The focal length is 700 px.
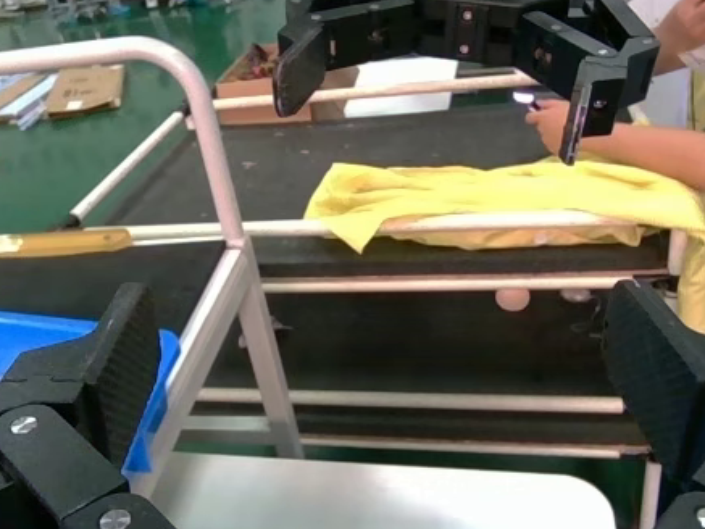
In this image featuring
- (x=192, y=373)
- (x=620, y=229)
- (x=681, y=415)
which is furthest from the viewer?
(x=620, y=229)

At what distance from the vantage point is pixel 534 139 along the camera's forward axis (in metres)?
1.56

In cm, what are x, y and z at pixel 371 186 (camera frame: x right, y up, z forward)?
(3.4, 14.2, 127.6)

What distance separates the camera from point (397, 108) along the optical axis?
5.991ft

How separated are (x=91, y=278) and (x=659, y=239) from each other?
2.831ft

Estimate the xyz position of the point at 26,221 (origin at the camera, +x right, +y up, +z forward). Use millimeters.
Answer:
(-1664, 218, 3538)

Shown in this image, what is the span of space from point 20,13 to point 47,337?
681.0 cm

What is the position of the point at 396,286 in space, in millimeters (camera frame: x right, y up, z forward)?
(72, -37, 1182)

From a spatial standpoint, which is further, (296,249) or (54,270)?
(296,249)

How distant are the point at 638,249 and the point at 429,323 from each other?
54.0 centimetres

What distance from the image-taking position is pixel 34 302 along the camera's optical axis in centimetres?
74.2

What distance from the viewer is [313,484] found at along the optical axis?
2.592ft

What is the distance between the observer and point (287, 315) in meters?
1.62

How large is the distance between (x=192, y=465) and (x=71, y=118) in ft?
14.72

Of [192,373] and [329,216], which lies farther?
[329,216]

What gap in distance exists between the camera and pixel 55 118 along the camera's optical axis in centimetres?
477.9

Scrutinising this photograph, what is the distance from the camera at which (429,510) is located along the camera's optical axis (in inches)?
29.26

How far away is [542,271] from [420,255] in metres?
0.20

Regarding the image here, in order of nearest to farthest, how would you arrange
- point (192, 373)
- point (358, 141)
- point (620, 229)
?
point (192, 373) → point (620, 229) → point (358, 141)

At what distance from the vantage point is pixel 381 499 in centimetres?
76.2

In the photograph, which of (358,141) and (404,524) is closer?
(404,524)

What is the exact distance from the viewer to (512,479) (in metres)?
0.77

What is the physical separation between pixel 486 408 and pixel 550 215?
0.47 m
